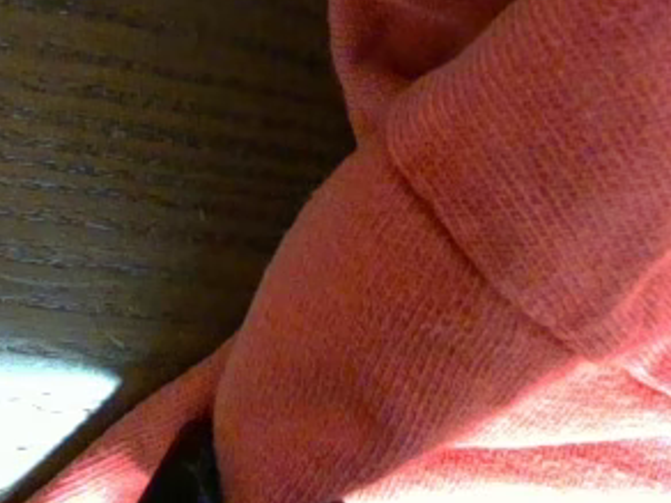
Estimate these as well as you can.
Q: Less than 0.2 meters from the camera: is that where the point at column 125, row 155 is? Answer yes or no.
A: yes
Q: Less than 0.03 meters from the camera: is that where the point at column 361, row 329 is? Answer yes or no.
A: no
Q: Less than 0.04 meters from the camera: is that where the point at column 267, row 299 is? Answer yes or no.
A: no
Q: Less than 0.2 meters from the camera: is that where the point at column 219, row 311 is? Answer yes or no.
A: yes
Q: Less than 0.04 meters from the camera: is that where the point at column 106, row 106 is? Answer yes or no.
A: no
